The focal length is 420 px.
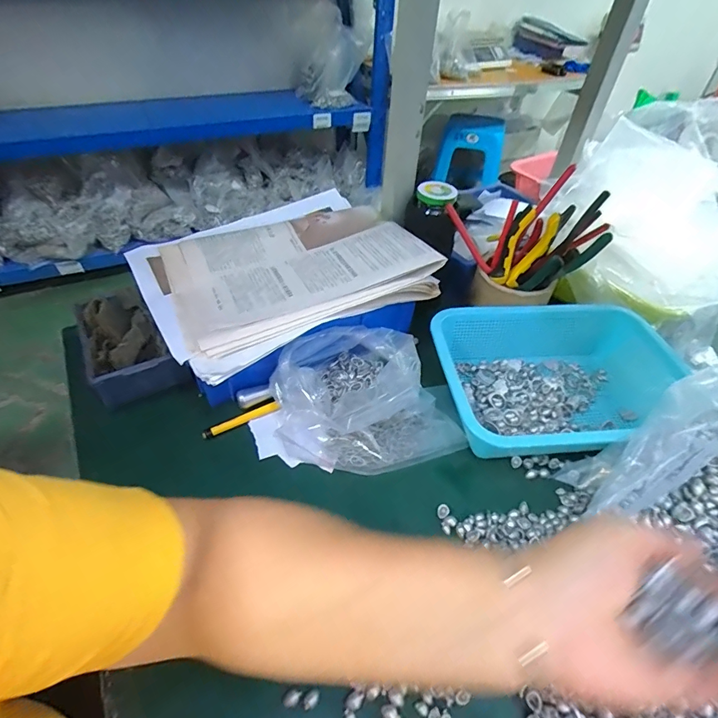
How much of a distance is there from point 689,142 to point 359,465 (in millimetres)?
750

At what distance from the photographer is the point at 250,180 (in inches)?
83.21

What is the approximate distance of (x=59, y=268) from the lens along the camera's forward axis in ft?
7.004

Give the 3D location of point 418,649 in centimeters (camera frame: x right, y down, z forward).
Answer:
(2.8, 13.5, 19.6)

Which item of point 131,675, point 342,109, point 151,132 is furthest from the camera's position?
point 151,132

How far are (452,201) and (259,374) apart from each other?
0.311 meters

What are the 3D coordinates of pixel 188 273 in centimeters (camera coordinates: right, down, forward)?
(-19.9, -10.1, 49.3)

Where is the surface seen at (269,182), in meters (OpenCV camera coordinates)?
(-0.449, -0.888, 2.118)

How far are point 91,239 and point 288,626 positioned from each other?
8.399ft

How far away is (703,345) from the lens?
0.553 m

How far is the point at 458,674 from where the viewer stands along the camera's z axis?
19.2 centimetres

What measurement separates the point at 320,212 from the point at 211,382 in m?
0.302

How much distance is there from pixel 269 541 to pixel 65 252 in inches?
96.63

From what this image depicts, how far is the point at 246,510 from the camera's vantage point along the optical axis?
0.260 metres

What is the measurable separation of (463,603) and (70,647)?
17.4 centimetres

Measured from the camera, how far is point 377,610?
0.668 feet

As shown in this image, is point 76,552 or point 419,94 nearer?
point 76,552

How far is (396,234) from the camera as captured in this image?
507mm

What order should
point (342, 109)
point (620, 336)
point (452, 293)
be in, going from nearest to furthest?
point (620, 336), point (452, 293), point (342, 109)

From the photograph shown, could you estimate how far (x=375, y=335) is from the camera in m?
0.490

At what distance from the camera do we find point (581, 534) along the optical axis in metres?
0.210

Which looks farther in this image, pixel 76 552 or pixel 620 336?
pixel 620 336

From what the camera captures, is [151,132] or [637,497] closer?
[637,497]
